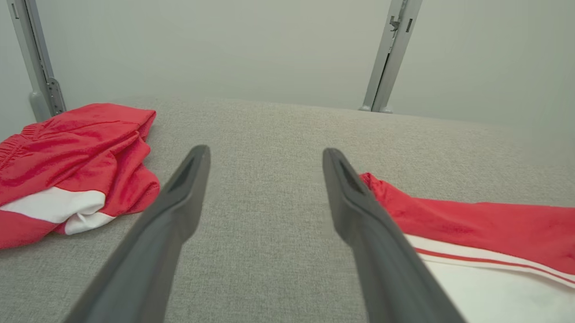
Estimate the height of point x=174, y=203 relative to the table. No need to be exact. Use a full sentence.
Relative to the table, the height of point x=174, y=203 is 6 inches.

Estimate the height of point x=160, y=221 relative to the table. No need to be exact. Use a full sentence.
Relative to the table, the height of point x=160, y=221 is 6 inches.

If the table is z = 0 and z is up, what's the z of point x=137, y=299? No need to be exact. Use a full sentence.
Point x=137, y=299 is 6 inches above the table.

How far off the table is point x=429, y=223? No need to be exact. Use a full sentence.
Relative to the table, the height of point x=429, y=223 is 1 inch.

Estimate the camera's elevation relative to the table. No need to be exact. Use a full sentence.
The camera is 8 inches above the table.

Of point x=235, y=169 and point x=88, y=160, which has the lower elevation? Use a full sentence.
The one that's lower is point x=235, y=169.

